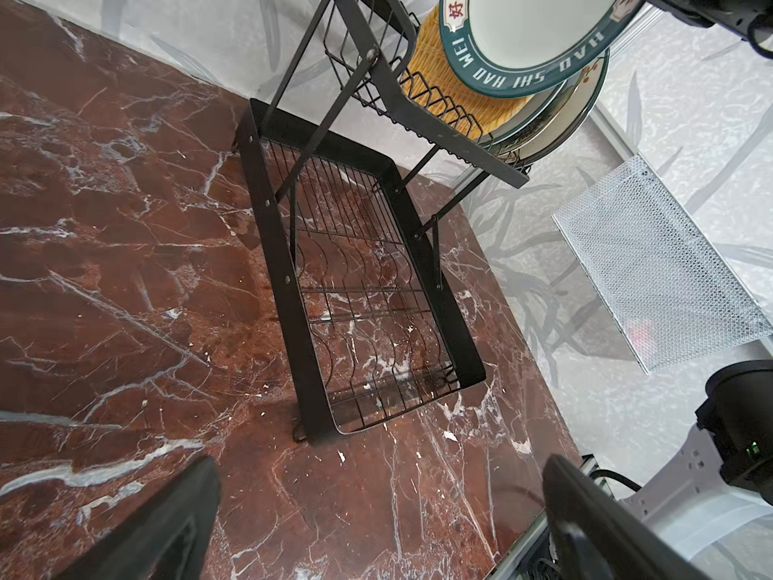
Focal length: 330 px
Please find the distance between the plate @ (516, 45) and the gripper's fingertips. Measure in mm. No need to be exact.
=> 377 millimetres.
